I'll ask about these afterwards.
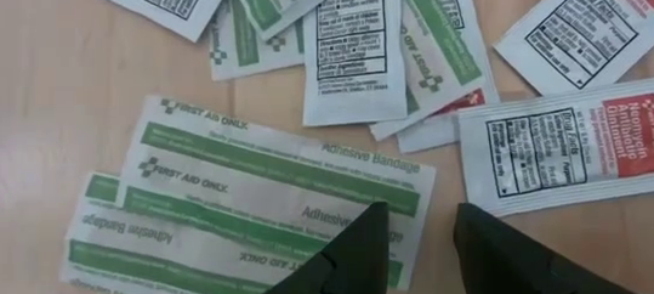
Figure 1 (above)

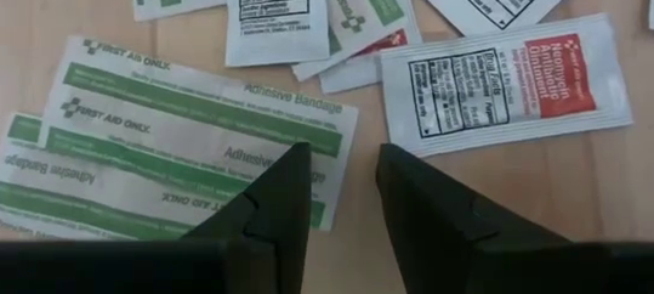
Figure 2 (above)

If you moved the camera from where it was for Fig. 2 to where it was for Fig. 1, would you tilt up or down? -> Up.
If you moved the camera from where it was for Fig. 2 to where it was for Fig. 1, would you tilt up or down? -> Up.
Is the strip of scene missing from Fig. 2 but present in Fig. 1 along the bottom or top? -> Top.
